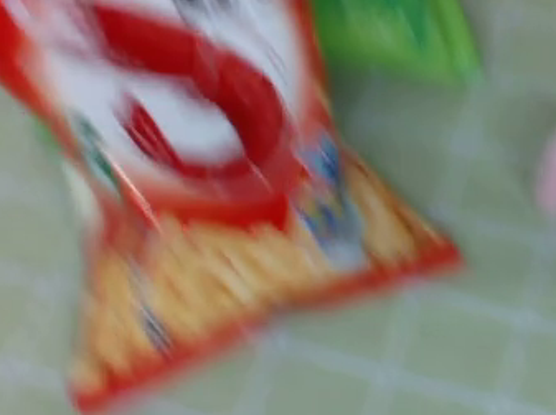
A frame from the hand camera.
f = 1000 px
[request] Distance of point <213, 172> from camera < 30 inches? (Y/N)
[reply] Y
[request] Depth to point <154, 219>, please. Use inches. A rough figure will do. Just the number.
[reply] 15
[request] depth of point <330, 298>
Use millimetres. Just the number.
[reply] 415
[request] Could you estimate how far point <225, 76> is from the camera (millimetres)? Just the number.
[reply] 370
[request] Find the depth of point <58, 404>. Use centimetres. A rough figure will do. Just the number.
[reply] 41
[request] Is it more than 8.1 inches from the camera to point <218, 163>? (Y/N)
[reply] Y
